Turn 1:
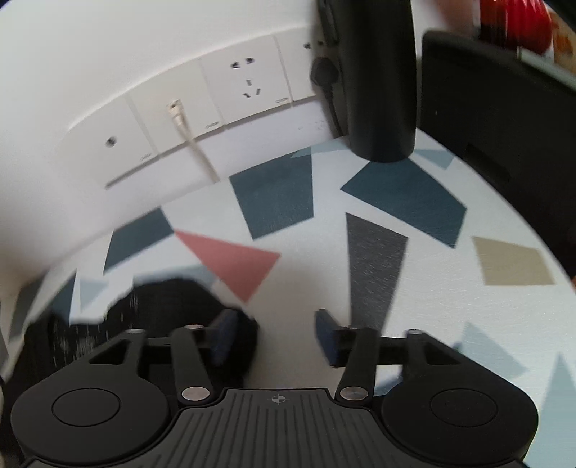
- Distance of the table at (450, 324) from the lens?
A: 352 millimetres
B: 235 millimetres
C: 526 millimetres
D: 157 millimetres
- D: 157 millimetres
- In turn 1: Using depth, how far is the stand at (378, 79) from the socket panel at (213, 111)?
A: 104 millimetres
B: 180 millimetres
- B: 180 millimetres
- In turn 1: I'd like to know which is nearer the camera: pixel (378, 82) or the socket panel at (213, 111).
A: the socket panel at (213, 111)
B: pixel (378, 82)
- B: pixel (378, 82)
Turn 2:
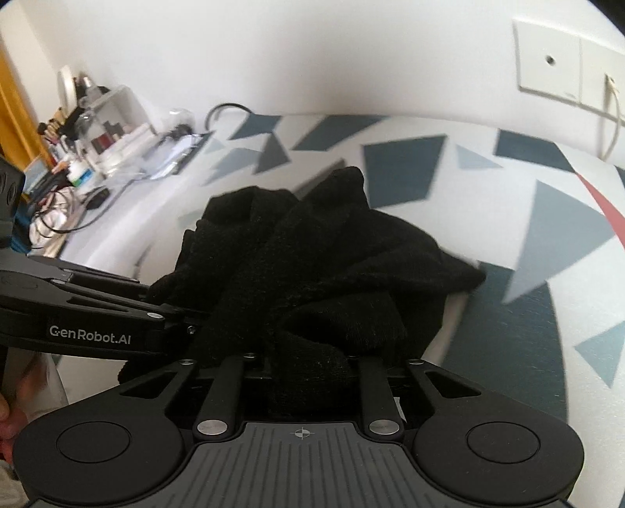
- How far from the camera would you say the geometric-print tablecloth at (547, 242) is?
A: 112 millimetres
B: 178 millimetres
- B: 178 millimetres
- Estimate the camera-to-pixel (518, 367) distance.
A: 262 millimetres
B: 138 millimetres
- B: 138 millimetres
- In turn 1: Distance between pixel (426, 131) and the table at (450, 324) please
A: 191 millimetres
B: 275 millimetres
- B: 275 millimetres
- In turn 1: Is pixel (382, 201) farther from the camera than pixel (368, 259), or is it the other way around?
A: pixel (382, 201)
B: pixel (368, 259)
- A: pixel (382, 201)
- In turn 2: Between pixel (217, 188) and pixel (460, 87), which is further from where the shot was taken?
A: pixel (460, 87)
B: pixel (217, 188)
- B: pixel (217, 188)
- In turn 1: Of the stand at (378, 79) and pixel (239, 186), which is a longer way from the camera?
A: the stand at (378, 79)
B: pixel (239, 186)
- B: pixel (239, 186)
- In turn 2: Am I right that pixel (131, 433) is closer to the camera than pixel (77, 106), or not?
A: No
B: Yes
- B: Yes
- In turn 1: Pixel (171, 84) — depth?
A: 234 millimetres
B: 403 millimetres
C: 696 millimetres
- A: 234 millimetres
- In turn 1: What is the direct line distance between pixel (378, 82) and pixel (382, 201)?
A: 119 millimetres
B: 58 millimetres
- A: 119 millimetres
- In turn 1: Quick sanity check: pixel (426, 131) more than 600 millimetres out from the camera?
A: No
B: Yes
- A: No
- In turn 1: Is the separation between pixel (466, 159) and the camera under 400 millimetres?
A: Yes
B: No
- A: Yes
